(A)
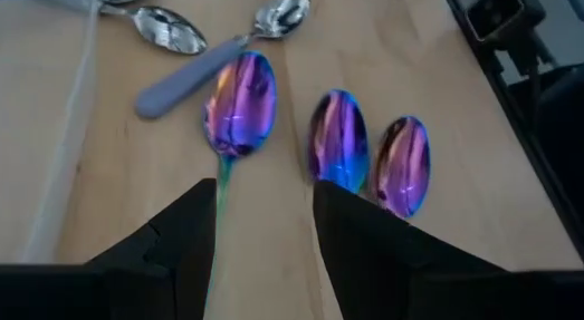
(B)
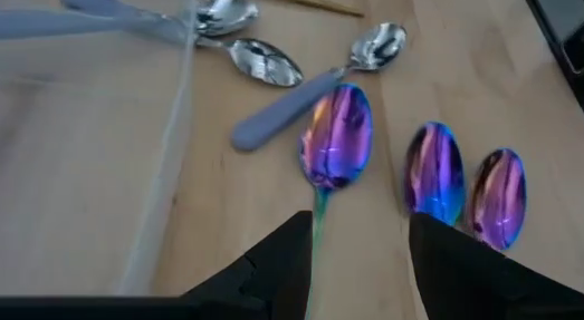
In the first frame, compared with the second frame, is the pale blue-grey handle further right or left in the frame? Left
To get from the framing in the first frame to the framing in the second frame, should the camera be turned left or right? Left
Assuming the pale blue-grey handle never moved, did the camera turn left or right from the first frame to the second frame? Left
